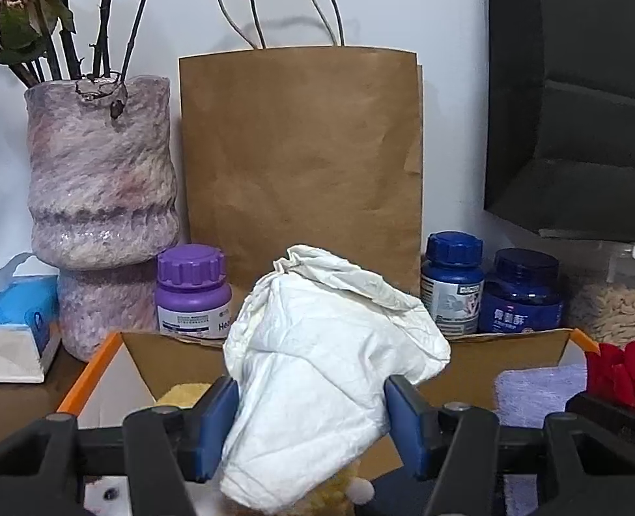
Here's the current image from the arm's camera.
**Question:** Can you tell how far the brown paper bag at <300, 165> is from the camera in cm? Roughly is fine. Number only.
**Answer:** 38

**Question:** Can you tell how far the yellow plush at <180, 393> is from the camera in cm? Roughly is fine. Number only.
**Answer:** 21

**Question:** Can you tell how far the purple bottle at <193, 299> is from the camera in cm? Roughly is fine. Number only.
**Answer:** 35

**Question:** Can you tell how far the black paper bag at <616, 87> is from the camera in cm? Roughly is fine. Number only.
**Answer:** 33

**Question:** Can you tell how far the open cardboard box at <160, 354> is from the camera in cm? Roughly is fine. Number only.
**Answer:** 30

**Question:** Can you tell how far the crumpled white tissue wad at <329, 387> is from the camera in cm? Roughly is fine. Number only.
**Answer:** 13

